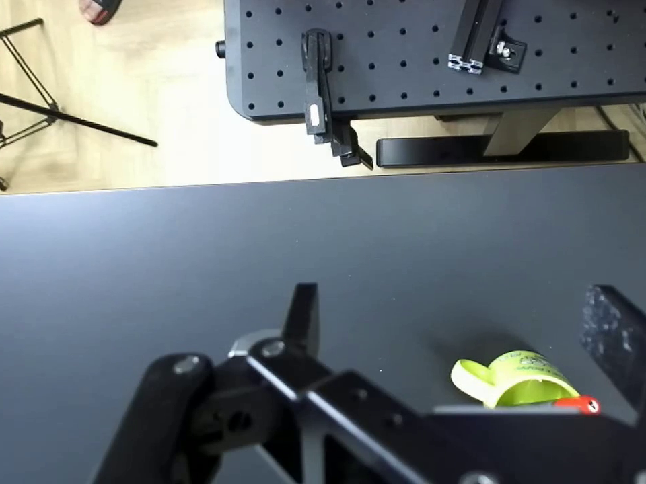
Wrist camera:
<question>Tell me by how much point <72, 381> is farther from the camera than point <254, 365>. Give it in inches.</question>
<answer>approximately 20.7 inches</answer>
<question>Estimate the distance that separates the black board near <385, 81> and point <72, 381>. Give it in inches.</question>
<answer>approximately 20.5 inches</answer>
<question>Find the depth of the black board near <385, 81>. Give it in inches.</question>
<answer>approximately 18.4 inches</answer>
